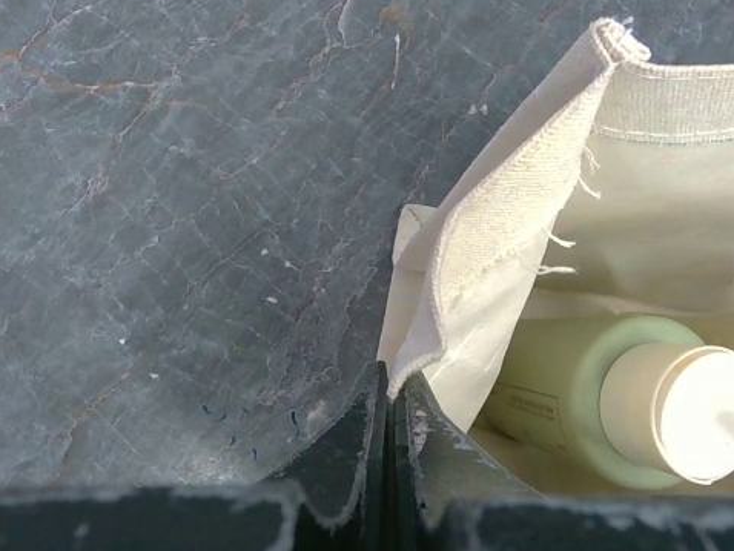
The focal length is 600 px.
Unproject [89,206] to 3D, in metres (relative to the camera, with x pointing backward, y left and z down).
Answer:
(-0.322, 0.145, -0.036)

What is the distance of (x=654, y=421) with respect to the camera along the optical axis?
0.192 m

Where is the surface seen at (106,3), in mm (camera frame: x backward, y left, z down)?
(-332, 139, -146)

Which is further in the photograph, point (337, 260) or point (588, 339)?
point (337, 260)

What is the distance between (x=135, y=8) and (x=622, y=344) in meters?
0.302

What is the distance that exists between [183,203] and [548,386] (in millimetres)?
212

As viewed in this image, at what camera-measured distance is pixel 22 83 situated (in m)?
0.322

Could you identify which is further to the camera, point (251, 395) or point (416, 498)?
point (251, 395)

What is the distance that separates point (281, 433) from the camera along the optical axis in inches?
12.81

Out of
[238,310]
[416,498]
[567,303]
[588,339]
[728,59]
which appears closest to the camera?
[416,498]

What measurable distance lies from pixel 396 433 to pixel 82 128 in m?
0.293

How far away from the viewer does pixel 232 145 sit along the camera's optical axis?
0.335 metres

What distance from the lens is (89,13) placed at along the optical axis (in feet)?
1.083

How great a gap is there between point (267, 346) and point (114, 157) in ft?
0.422

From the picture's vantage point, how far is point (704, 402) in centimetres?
19.3

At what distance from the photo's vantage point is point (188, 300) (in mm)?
324

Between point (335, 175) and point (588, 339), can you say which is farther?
point (335, 175)

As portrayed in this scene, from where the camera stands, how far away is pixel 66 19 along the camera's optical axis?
328mm

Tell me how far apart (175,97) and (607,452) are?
278mm

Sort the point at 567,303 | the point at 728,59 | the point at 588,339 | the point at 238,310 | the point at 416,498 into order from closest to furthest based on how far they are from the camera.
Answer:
1. the point at 416,498
2. the point at 588,339
3. the point at 567,303
4. the point at 238,310
5. the point at 728,59

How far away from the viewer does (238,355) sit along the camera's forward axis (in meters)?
0.326

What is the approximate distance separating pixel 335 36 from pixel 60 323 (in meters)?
0.216

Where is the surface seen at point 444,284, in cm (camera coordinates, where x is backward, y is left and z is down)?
(-13.0, -1.7, 0.2)
